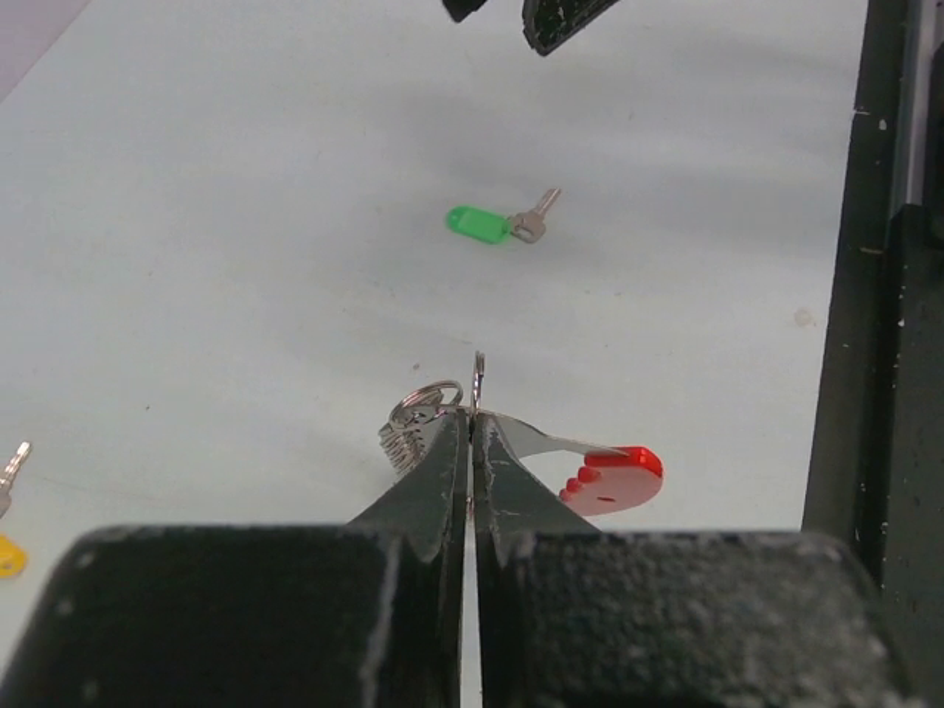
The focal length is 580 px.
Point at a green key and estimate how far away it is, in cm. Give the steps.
Location: (480, 224)
Opposite edges: (447, 215), (510, 233)
Size in the image = sqrt((510 - 447)^2 + (233 - 215)^2) = 66 px
Real size: about 4.9 cm
Distance from the camera = focal length * real size / size in the image = 580 * 4.9 / 66 = 43.1 cm
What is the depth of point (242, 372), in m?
0.388
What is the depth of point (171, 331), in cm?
40.6
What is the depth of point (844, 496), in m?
0.335
